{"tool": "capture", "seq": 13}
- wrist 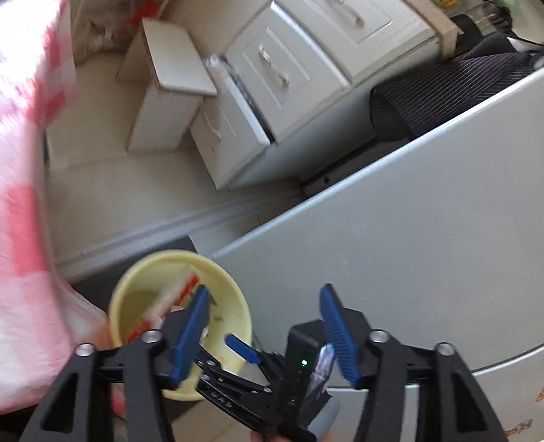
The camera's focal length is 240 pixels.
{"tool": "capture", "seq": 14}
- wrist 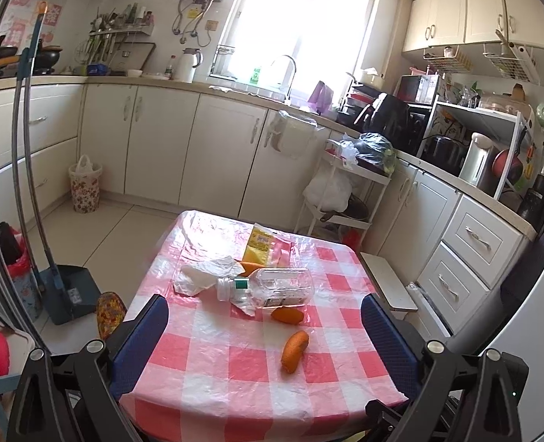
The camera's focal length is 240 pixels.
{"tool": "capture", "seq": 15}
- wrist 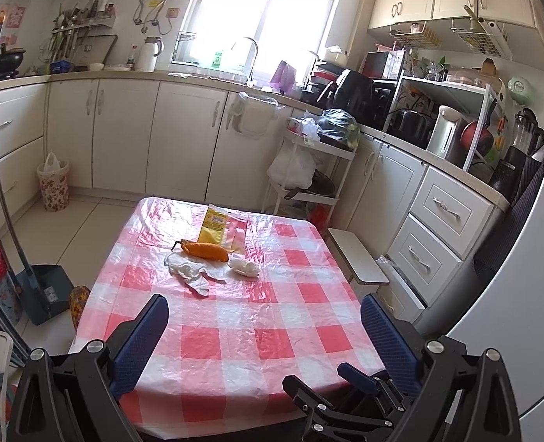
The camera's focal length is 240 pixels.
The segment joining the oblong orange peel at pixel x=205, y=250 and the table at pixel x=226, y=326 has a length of one hundred sixty-nine millimetres.
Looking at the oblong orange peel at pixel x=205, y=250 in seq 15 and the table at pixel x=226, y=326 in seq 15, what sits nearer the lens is the table.
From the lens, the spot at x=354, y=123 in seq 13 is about six hundred seven millimetres away.
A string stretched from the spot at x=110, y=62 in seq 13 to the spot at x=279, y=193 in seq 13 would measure nine hundred twelve millimetres.
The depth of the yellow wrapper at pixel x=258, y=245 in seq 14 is five hundred thirty-nine millimetres.
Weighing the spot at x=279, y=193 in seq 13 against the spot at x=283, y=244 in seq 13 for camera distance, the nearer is the spot at x=283, y=244 in seq 13.
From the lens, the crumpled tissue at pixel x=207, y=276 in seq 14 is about three hundred eighty-six millimetres away.
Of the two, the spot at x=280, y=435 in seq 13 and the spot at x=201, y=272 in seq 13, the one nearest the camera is the spot at x=280, y=435 in seq 13.
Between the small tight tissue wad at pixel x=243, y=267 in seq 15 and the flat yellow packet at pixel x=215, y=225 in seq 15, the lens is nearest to the small tight tissue wad.
